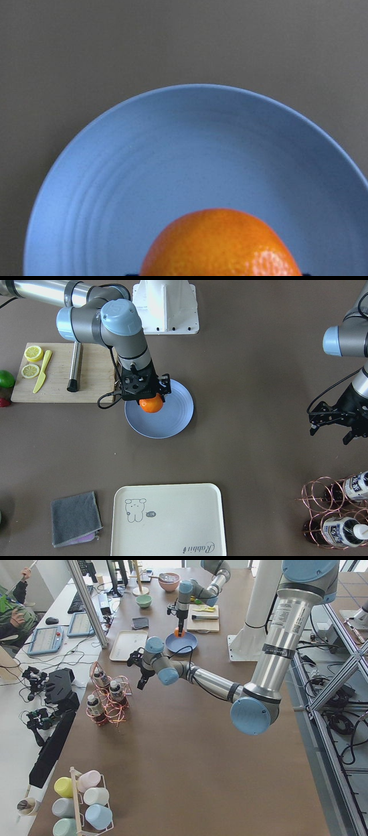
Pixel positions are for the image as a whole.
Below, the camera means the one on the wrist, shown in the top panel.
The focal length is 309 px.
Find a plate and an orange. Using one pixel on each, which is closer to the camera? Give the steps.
Plate: at (196, 149), depth ≈ 22.4 cm
Orange: at (222, 243), depth ≈ 13.2 cm
Compare the depths: 13.2 < 22.4
Closer to the camera: orange
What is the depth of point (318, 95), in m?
0.221
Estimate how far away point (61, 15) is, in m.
0.259
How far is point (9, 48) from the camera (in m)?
0.262
